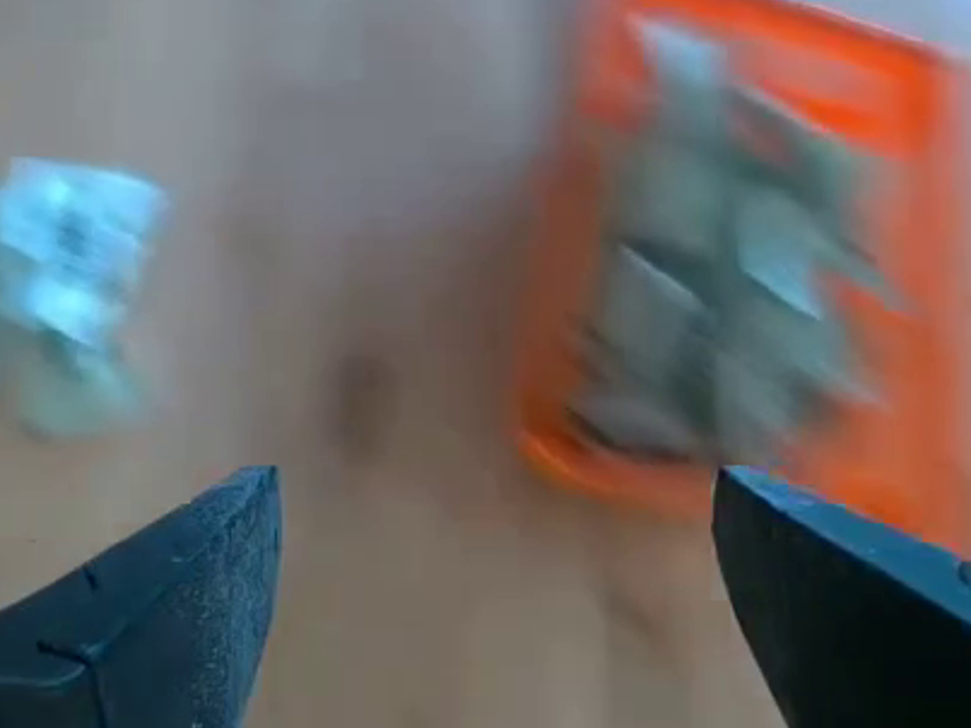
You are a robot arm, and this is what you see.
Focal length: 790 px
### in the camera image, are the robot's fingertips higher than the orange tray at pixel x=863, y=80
no

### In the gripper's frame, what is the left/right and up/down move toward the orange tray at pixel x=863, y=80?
122 millimetres right, then 53 millimetres up

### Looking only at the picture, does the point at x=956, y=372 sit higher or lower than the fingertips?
higher

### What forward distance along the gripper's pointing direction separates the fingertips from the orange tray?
approximately 159 millimetres

